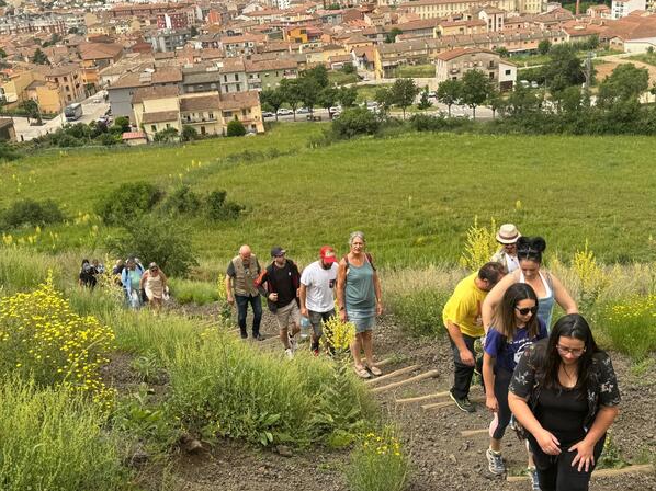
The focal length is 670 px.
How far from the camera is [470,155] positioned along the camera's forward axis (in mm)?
34719

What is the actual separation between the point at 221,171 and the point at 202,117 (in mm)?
29561

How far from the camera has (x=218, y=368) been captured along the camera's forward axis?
546 cm

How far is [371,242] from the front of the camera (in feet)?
70.8

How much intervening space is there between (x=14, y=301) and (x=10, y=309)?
0.26 m

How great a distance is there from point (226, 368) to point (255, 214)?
2083 cm

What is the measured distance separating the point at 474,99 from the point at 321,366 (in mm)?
57071

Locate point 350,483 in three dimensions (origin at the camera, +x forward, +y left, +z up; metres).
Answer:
(4.49, -0.15, -1.61)

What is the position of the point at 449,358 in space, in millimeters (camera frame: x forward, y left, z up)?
(7828, -1424, -1334)

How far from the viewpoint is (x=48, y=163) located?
150 ft

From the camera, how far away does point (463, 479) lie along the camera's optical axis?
4.94 meters

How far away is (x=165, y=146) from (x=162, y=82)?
22.0 meters

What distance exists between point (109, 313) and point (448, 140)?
32.1m

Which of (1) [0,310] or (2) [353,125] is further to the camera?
(2) [353,125]

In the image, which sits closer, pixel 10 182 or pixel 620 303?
pixel 620 303

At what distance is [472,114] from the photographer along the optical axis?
6244 centimetres

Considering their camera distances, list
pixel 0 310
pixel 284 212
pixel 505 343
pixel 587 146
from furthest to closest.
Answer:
pixel 587 146
pixel 284 212
pixel 0 310
pixel 505 343

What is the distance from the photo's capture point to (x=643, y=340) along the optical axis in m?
7.14

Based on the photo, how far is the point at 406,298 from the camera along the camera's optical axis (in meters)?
9.65

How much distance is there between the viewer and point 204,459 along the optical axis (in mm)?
4926

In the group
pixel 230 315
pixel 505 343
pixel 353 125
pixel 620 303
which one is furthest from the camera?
pixel 353 125

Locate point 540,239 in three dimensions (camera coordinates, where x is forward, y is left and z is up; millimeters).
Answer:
(4820, -1536, 44)
